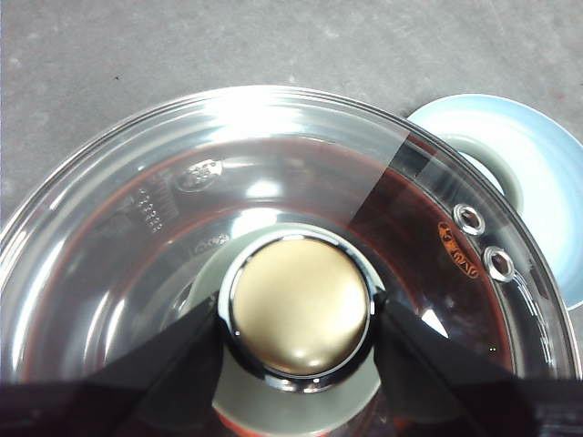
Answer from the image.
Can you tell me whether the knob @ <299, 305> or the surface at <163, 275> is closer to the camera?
knob @ <299, 305>
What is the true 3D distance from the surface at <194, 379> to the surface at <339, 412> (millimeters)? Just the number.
52
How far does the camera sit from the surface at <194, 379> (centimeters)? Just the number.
9.6
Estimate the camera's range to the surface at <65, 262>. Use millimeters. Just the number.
187
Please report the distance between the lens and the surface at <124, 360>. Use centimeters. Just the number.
8.8
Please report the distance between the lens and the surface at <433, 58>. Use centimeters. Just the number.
41.6
